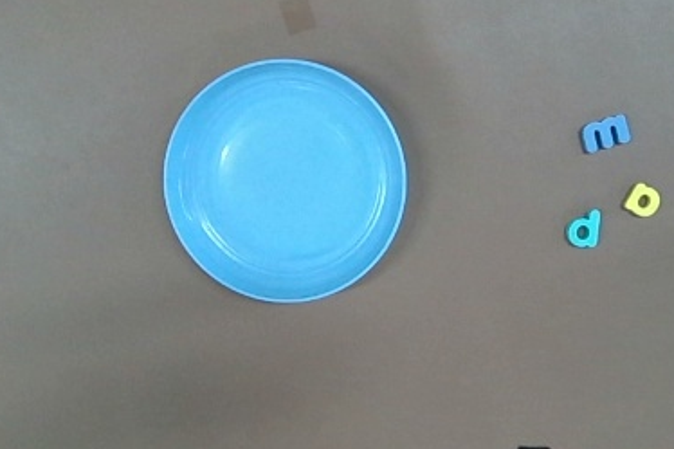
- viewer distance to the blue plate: 581 millimetres
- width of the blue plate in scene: 197 millimetres
